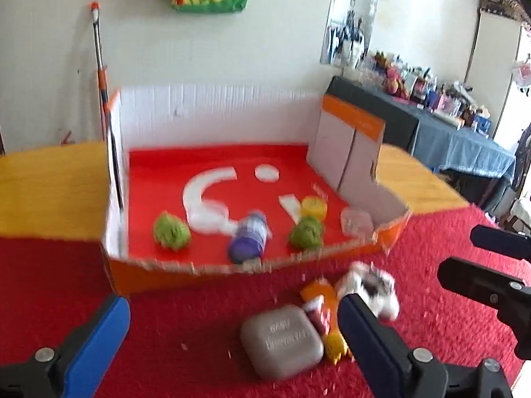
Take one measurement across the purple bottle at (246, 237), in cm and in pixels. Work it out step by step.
Actual span: about 2.6 cm
Edges: (235, 232), (265, 247)
Span in pixels = sqrt((265 - 235)^2 + (247 - 232)^2) = 34 px
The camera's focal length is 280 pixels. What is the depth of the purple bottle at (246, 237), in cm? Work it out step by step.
Depth = focal length * actual span / span in pixels = 280 * 2.6 / 34 = 21.4 cm
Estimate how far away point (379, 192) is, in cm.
27.7
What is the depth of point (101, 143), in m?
0.415
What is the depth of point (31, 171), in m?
0.331
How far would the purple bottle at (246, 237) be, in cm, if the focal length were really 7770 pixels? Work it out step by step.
Depth = focal length * actual span / span in pixels = 7770 * 2.6 / 34 = 594.2 cm
